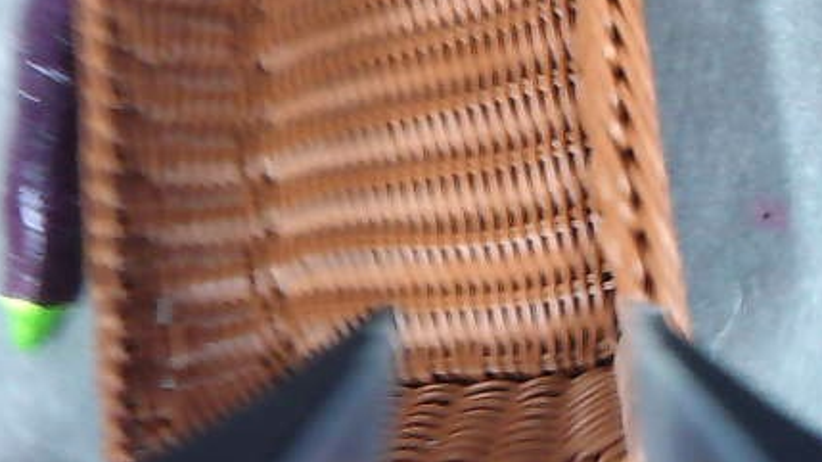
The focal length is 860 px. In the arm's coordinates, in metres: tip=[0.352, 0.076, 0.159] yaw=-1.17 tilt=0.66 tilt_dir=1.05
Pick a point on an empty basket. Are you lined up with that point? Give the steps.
Empty basket: at (610, 104)
Going straight down, the gripper lands at: (524, 325)
Error right in the image ≈ -0.011 m (measured in the arm's xy plane; from this camera angle, the point appears right of the landing spot)
Error up in the image ≈ 0.049 m
Image right, in the arm's axes = (cos(yaw), sin(yaw)) = (cos(-1.17), sin(-1.17)) = (0.390, -0.921)
Image up, in the arm's axes = (-sin(yaw), cos(yaw)) = (0.921, 0.390)
Move = error right · image right + error up · image up = -0.011 · (0.390, -0.921) + 0.049 · (0.921, 0.390) = (0.041, 0.029) m
Target = tip + move = (0.352, 0.076) + (0.041, 0.029) = (0.393, 0.105) m
Length of the move = √(0.041² + 0.029²) = 0.050 m
Lined up (within 0.02 m)? 0.050 ≥ 0.02, so no
